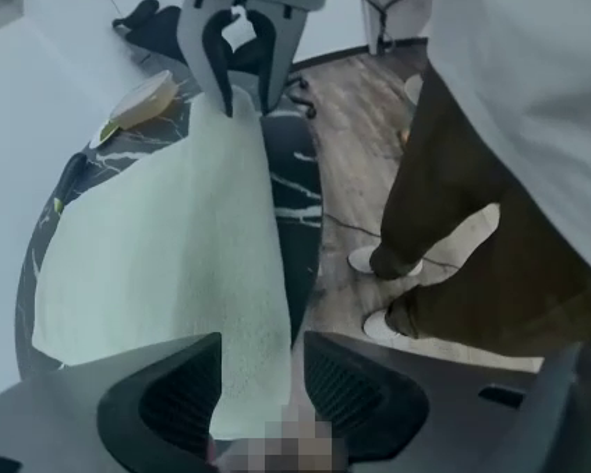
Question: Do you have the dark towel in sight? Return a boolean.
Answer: False

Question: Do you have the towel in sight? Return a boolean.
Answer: True

